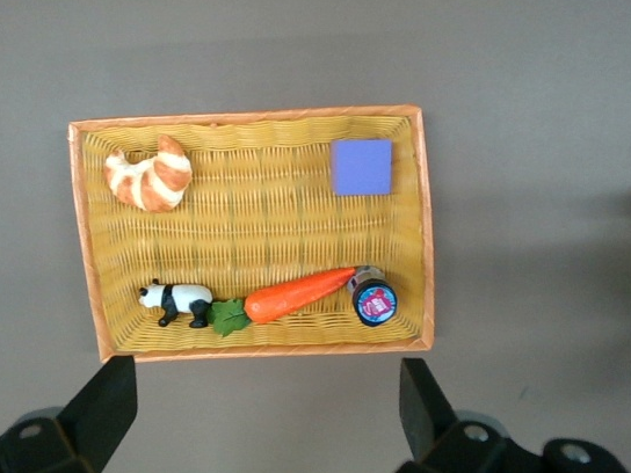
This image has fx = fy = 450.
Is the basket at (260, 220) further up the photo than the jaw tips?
yes
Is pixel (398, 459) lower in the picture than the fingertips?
yes
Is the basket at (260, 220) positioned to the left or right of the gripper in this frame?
left
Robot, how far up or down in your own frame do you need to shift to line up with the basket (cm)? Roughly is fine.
up 2 centimeters
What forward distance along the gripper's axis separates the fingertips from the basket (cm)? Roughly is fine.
40 centimeters
